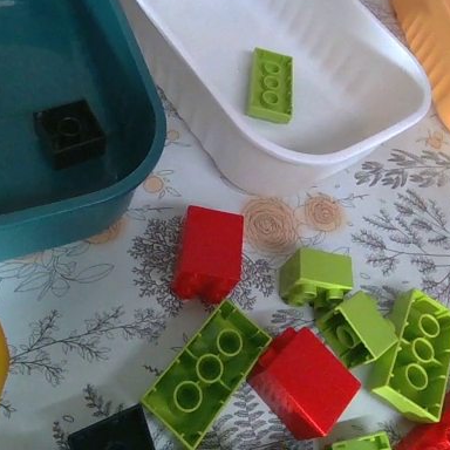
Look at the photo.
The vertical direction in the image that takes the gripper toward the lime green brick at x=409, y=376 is down.
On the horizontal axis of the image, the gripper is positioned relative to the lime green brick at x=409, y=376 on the left.
